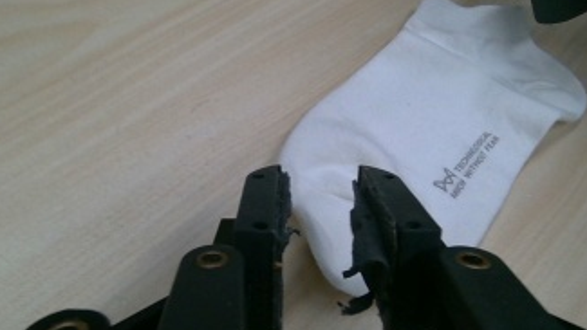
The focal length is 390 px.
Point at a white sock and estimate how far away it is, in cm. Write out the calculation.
Pixel: (439, 116)
Endpoints: (355, 74), (494, 214)
Size in pixels = √((494 - 355)² + (214 - 74)²) = 197 px
True size ≈ 8.1 cm
Distance = focal length · true size / size in pixels = 390 · 8.1 / 197 = 16.0 cm
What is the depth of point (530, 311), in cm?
5.4
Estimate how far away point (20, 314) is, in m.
0.106
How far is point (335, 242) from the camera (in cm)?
11.3
